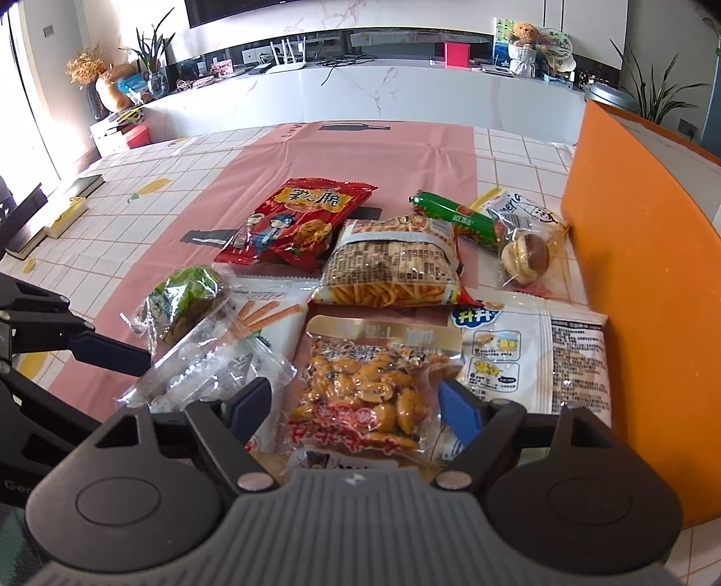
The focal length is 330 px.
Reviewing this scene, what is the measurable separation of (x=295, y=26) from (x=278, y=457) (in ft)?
6.523

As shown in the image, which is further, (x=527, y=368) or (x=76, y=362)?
(x=76, y=362)

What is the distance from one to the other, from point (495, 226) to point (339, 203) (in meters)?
0.119

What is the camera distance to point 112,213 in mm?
346

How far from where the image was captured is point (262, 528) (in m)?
0.044

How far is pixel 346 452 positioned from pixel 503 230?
0.169 metres

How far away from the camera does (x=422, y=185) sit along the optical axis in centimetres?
30.4

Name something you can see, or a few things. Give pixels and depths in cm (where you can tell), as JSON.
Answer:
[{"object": "peanut pack", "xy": [365, 392], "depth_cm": 15.1}, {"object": "window", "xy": [27, 80]}, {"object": "orange box", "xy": [645, 279], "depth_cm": 13.2}]

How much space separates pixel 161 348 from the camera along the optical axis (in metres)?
0.181

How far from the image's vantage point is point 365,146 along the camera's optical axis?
36.7cm

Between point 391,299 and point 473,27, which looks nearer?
point 391,299

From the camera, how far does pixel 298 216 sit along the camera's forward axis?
9.57 inches

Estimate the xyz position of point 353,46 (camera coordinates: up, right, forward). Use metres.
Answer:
(1.382, -0.014, 1.431)

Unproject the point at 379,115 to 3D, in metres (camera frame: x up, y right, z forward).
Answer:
(0.913, 0.114, 1.459)

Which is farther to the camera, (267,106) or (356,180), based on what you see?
(267,106)

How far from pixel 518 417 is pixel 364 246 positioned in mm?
146

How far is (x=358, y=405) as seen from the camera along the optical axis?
0.482 ft

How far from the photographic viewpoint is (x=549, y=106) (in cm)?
118.9
